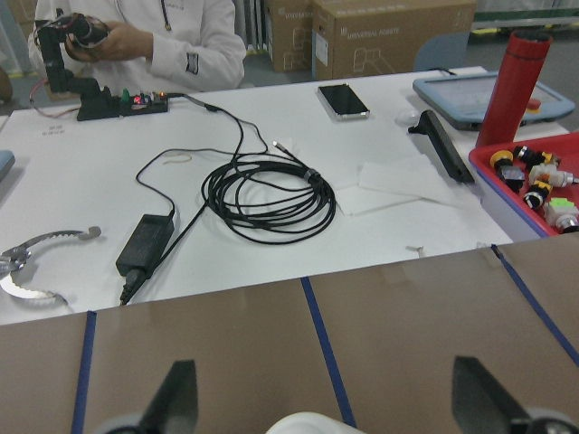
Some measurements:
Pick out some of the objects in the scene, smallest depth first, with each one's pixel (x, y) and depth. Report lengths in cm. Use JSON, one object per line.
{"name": "black power adapter", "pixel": [137, 261], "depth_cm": 56.7}
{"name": "red cylindrical bottle", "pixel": [519, 70], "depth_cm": 69.3}
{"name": "coiled black cable", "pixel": [264, 197], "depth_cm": 71.0}
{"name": "black plastic handle", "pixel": [429, 124], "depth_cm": 82.3}
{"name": "smartphone", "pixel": [342, 101], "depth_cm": 95.0}

